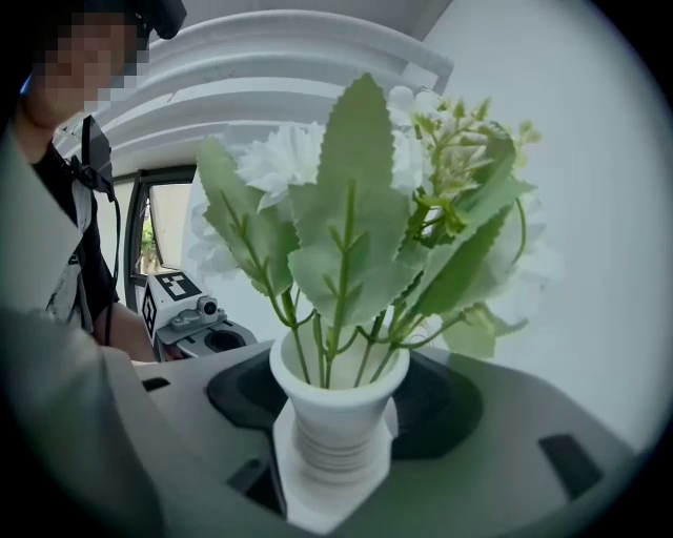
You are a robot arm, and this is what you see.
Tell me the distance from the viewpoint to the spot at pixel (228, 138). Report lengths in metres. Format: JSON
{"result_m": 0.597}
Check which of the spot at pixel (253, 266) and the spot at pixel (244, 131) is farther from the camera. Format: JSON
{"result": "spot at pixel (244, 131)"}
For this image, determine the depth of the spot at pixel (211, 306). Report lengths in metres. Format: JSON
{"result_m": 0.176}
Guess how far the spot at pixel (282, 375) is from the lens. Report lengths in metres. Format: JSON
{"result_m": 0.060}
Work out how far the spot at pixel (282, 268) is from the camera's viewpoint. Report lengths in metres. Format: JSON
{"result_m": 0.070}
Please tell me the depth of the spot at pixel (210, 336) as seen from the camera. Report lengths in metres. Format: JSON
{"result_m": 0.151}
